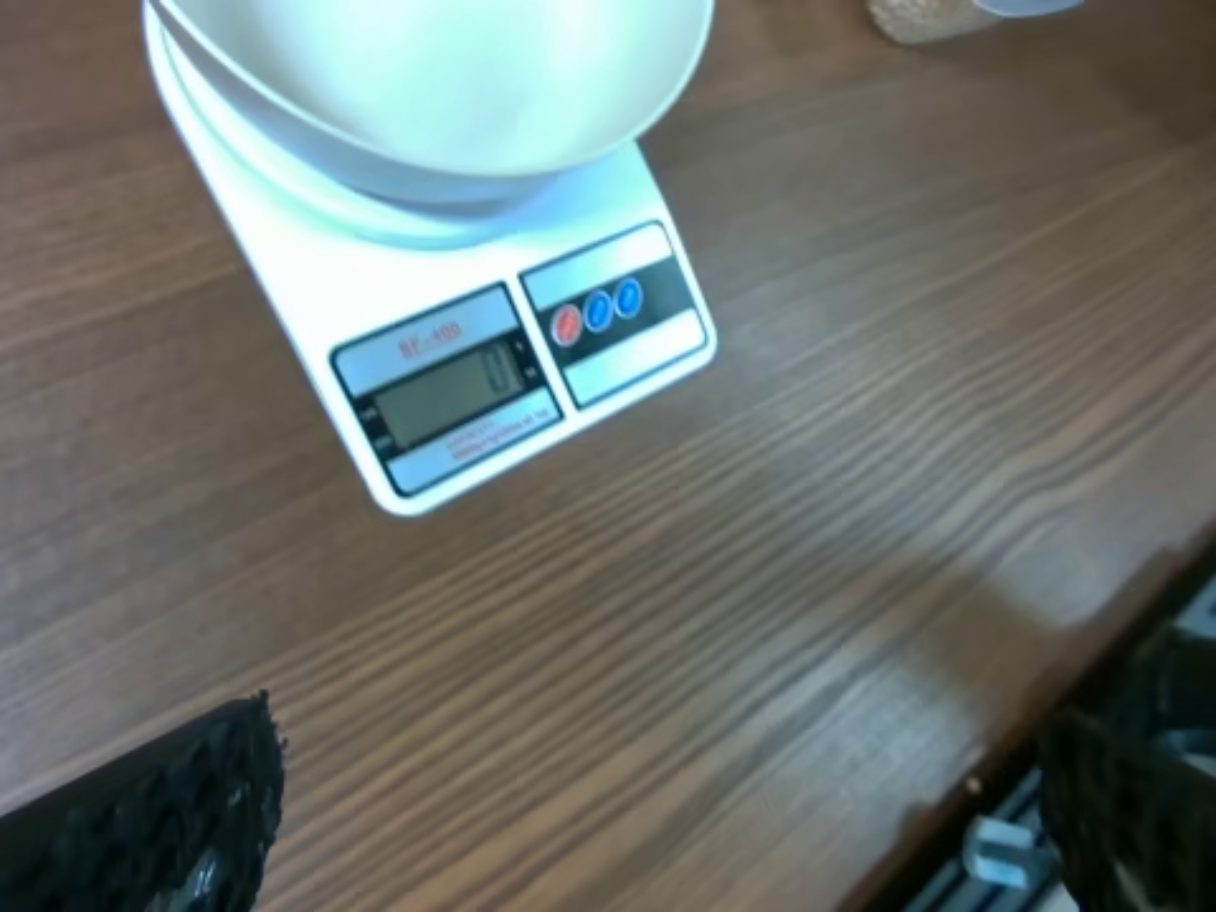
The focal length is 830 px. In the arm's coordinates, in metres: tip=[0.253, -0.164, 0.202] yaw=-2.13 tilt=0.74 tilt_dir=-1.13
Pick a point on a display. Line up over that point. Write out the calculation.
Display: pixel (467, 383)
Going straight down, the gripper lands at: (402, 632)
Gap right in the image ≈ 0.014 m
Gap up in the image ≈ 0.088 m
Image right, in the arm's axes = (cos(yaw), sin(yaw)) = (cos(-2.13), sin(-2.13)) = (-0.531, -0.848)
Image up, in the arm's axes = (-sin(yaw), cos(yaw)) = (0.848, -0.531)
Move = gap right × image right + gap up × image up = 0.014 × (-0.531, -0.848) + 0.088 × (0.848, -0.531) = (0.067, -0.059) m
New position = tip + move = (0.253, -0.164) + (0.067, -0.059) = (0.320, -0.223) m
Distance to move = √(0.067² + (-0.059)²) = 0.089 m
Lined up to begin with (within 0.02 m)? 0.089 ≥ 0.02, so no
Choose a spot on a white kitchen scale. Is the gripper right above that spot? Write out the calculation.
White kitchen scale: pixel (490, 325)
Going straight down, the gripper lands at: (402, 632)
Gap right in the image ≈ 0.021 m
Gap up in the image ≈ 0.108 m
Image right, in the arm's axes = (cos(yaw), sin(yaw)) = (cos(-2.13), sin(-2.13)) = (-0.531, -0.848)
Image up, in the arm's axes = (-sin(yaw), cos(yaw)) = (0.848, -0.531)
Move = gap right × image right + gap up × image up = 0.021 × (-0.531, -0.848) + 0.108 × (0.848, -0.531) = (0.080, -0.075) m
New position = tip + move = (0.253, -0.164) + (0.080, -0.075) = (0.333, -0.239) m
Distance to move = √(0.080² + (-0.075)²) = 0.110 m
Lined up (within 0.02 m)? 0.110 ≥ 0.02, so no
